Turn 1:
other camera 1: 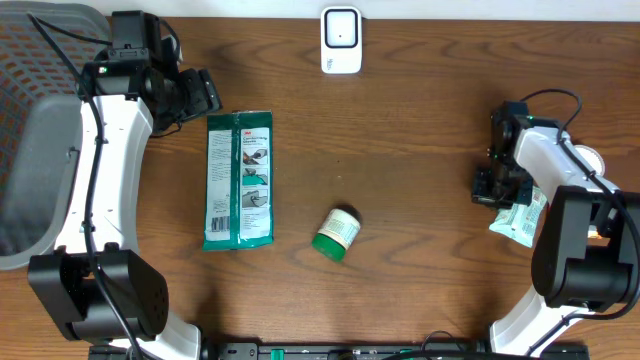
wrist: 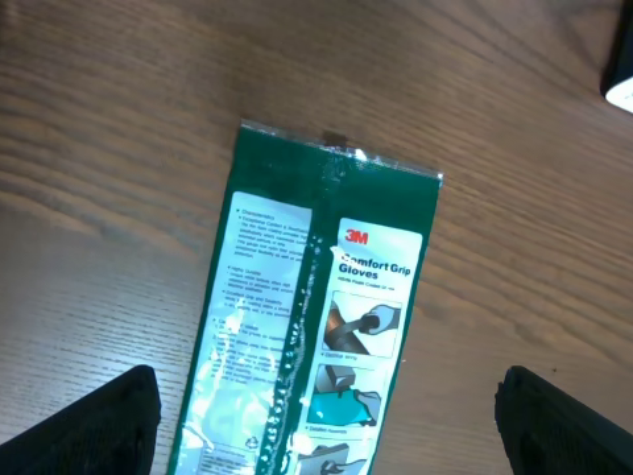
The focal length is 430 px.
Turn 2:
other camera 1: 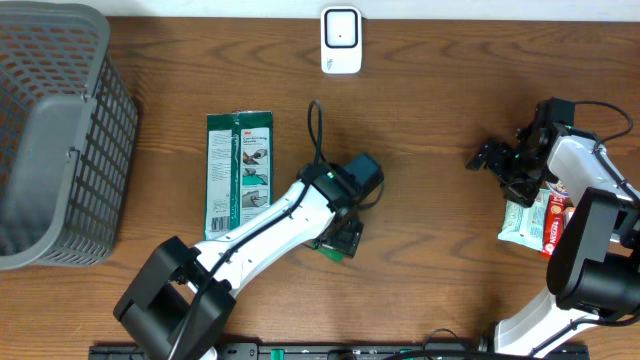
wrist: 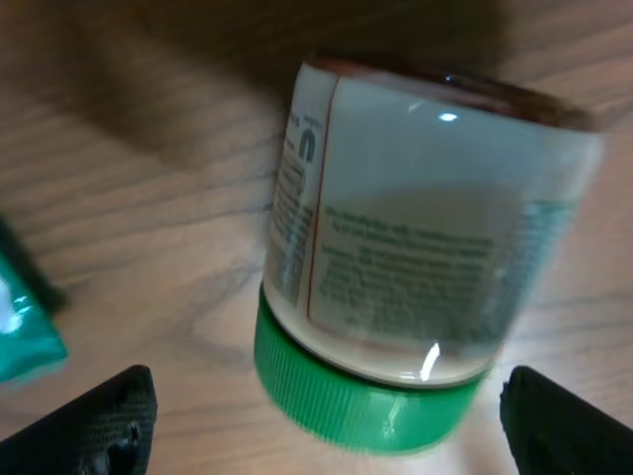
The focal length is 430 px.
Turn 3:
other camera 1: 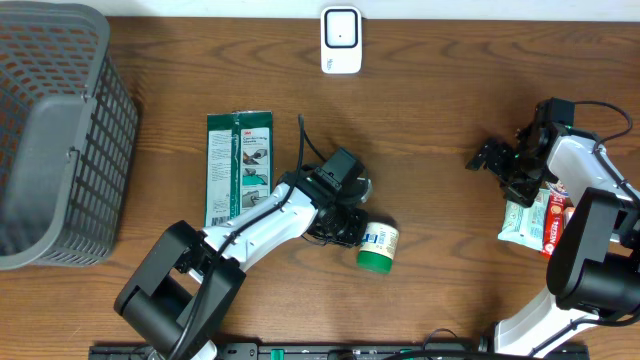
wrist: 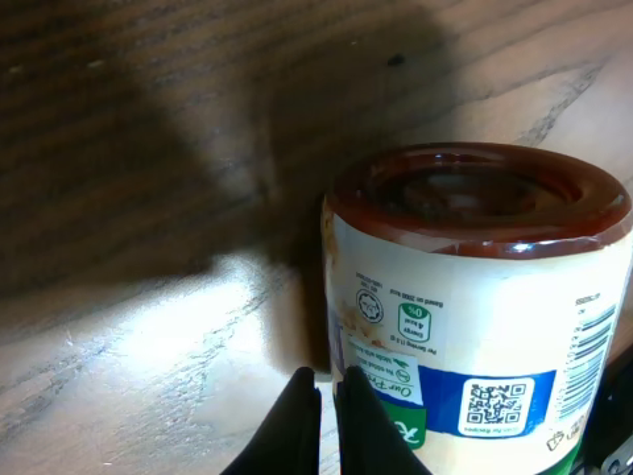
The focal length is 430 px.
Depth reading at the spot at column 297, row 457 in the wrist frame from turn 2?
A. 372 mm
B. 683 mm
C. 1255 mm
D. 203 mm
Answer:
D.
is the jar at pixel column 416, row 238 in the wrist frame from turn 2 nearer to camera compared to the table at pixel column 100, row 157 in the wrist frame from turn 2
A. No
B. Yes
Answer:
B.
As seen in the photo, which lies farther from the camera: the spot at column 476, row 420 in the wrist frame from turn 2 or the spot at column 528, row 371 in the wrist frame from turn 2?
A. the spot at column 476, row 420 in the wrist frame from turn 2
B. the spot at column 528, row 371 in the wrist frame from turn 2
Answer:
A.
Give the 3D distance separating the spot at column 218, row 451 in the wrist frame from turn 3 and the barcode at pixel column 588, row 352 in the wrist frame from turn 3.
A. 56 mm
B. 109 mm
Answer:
B.
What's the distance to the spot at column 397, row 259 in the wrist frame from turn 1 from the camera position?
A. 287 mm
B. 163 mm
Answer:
A.
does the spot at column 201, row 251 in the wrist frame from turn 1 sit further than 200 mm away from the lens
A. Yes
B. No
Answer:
A.
